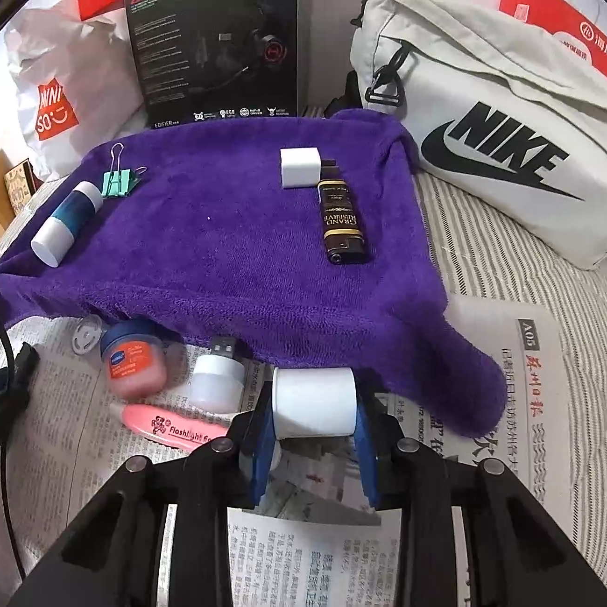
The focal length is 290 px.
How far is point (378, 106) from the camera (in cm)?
19.7
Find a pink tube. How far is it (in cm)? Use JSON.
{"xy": [162, 427], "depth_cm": 10.7}
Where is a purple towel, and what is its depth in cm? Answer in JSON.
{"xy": [209, 249], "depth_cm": 16.9}
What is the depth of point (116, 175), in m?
0.20
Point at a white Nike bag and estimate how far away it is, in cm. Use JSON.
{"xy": [507, 116], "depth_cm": 13.7}
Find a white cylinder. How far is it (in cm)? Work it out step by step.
Location: (313, 401)
Endpoints: (272, 404), (356, 403)
Size in pixels = sqrt((356 - 272)**2 + (404 - 403)**2) = 84 px
Actual size ~ 3.1 cm
Depth = focal length * actual size / size in pixels = 290 * 3.1 / 84 = 10.7 cm
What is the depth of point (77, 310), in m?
0.12
